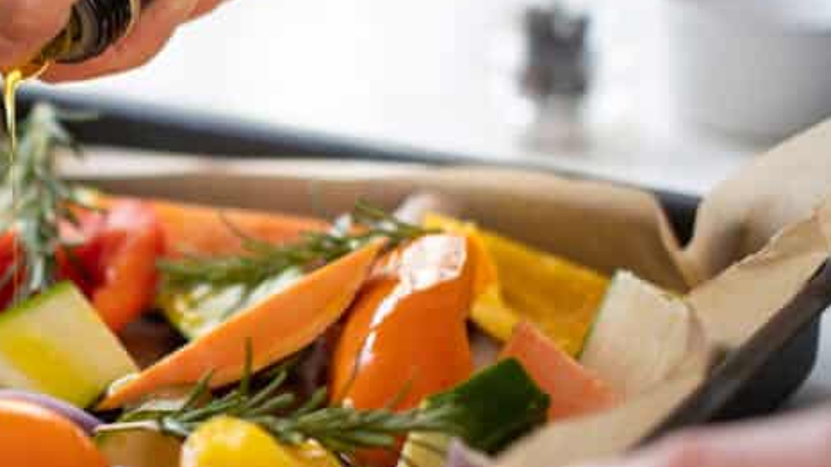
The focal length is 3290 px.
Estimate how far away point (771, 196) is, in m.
0.960
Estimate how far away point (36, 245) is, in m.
1.009
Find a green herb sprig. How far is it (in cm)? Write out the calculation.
Pixel: (298, 412)
Edge pixels: (104, 428), (473, 425)
Size in the image = √((473 - 104)² + (428 - 425)²) = 369 px
Physical size ≈ 9.9 cm
Depth = focal length · physical size / size in the image = 3290 · 9.9 / 369 = 88.3 cm
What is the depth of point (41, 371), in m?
0.927
